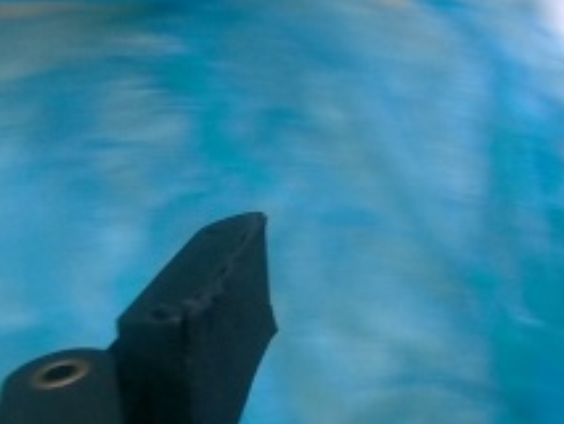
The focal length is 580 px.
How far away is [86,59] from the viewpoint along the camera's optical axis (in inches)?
9.73

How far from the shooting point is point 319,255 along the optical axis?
0.20 metres

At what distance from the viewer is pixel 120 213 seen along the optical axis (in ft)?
0.69

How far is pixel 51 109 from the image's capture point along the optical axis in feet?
0.76

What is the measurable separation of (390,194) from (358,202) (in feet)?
0.04

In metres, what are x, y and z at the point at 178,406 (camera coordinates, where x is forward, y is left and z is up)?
(0.072, 0.012, -0.023)

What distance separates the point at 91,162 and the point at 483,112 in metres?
0.16

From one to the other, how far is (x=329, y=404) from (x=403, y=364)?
0.03 metres

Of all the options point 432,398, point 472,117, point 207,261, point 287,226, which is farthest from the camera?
point 472,117

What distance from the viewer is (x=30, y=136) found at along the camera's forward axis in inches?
8.87

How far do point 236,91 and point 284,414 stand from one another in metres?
0.13

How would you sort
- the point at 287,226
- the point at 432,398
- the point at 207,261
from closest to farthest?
the point at 207,261 → the point at 432,398 → the point at 287,226

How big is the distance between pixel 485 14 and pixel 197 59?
152mm

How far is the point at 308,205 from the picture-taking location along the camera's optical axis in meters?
0.22

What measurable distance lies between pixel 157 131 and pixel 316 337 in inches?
3.96

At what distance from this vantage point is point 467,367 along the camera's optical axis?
0.612 feet

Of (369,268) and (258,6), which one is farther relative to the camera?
(258,6)

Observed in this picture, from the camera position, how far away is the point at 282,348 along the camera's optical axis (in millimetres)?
187

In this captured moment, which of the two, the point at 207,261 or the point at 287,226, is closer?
the point at 207,261

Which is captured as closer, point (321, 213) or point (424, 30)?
point (321, 213)

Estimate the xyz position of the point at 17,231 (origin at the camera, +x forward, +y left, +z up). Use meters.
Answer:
(0.204, 0.083, -0.006)

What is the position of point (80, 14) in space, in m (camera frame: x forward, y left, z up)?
(0.261, 0.083, 0.083)

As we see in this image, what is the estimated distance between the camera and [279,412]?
0.18 metres
